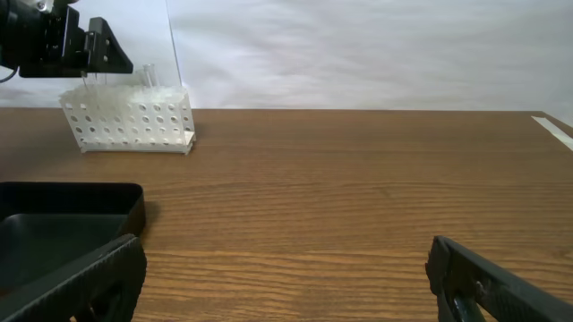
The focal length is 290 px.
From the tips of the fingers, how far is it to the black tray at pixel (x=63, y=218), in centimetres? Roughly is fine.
36 centimetres
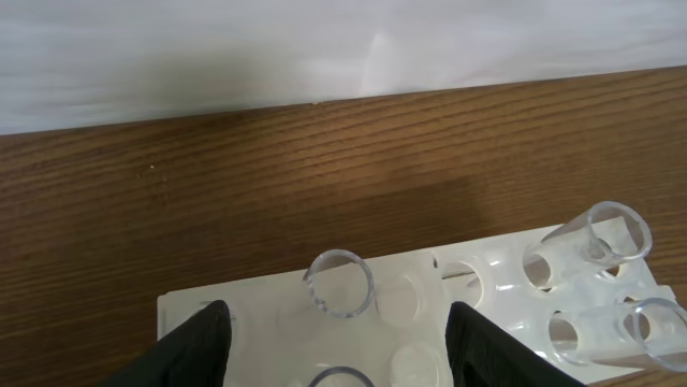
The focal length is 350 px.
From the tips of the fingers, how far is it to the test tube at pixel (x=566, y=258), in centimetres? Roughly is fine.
9 centimetres
